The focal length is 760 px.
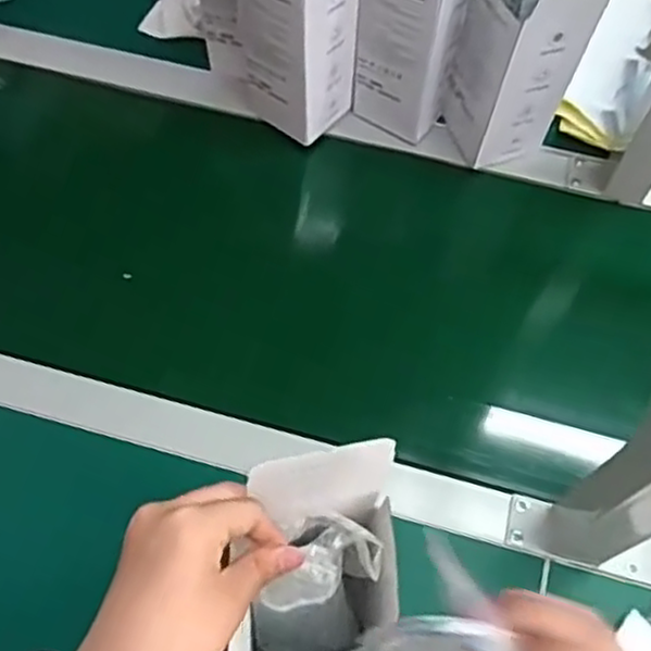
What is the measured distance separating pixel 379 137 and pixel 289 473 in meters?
0.473

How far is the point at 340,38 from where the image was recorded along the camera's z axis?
65.8 centimetres

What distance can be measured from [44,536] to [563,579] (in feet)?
1.546

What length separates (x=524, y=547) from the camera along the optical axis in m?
0.563

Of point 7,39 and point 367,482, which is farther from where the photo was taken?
point 7,39

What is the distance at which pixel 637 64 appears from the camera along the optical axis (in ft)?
2.446

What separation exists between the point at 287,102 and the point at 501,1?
0.198m

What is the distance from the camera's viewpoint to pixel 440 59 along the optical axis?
26.11 inches

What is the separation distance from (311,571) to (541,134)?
1.578 feet

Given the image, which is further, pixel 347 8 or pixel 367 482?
pixel 347 8

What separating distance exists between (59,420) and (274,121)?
1.147 ft

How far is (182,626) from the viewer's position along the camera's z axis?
0.304m

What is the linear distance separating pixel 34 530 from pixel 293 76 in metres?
0.482

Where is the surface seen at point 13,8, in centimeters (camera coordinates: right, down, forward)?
(-32.7, -33.1, 79.6)

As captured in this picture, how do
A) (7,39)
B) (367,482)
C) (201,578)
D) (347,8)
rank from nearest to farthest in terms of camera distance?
(201,578) → (367,482) → (347,8) → (7,39)

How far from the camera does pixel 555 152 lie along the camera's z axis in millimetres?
726

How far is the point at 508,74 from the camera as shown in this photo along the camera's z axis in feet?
2.062

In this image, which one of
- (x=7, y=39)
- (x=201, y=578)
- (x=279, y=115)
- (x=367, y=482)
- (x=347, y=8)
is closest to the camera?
(x=201, y=578)

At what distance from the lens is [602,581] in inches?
21.89

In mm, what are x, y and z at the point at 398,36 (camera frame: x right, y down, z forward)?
(61, -244, 655)

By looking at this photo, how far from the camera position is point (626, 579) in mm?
553

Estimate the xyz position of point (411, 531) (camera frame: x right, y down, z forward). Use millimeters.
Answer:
(65, 158, 577)
